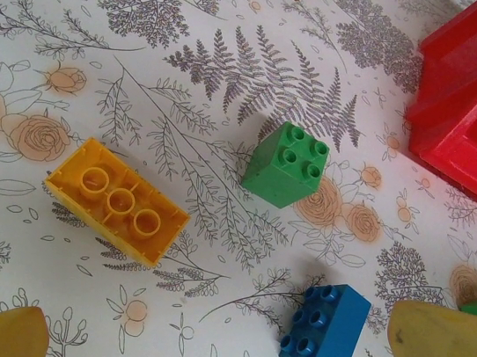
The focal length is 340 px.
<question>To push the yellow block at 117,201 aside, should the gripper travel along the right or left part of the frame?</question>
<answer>Left</answer>
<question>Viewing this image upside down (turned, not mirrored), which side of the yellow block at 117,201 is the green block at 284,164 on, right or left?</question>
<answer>Left</answer>
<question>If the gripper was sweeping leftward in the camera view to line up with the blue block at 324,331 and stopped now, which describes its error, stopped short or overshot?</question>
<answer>Overshot</answer>
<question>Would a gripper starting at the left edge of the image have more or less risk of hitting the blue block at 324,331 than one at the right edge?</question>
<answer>Less</answer>
